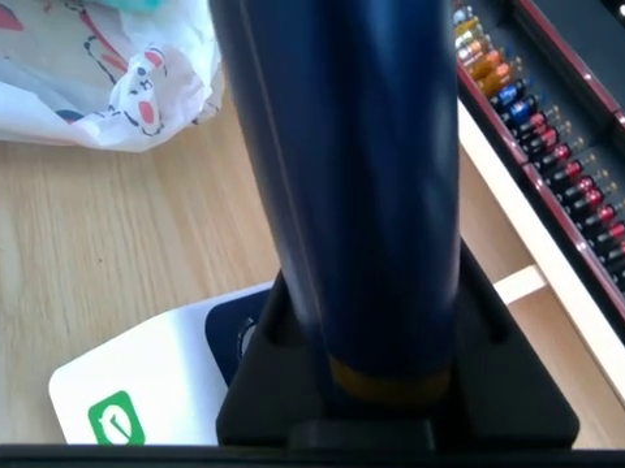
Distance, the surface at (509, 226) to the surface at (48, 209)?

Roughly 338mm

So how far away from us is the surface at (509, 226) in this picture?

Roughly 367mm

Quick one: depth of the surface at (85, 325)?

Roughly 164mm

When you look at this photo, can you tell me which of the two, the surface at (611, 174) or the surface at (48, 209), is positioned farther away from the camera that took it?

The surface at (611, 174)

